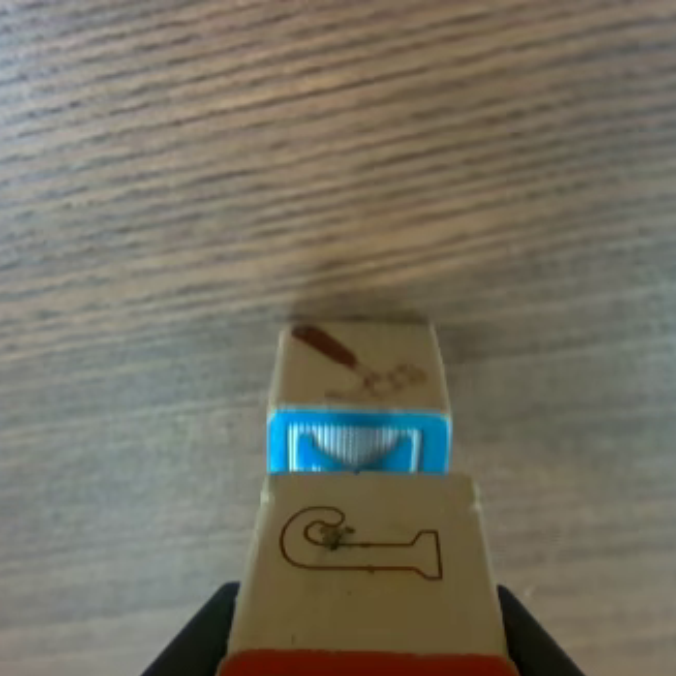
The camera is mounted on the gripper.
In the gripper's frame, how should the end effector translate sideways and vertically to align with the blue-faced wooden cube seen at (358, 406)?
Left: 1 millimetre, up: 21 millimetres.
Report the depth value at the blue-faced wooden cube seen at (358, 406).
Approx. 108 millimetres.
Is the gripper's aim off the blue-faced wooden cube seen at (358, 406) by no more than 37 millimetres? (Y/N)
Y.
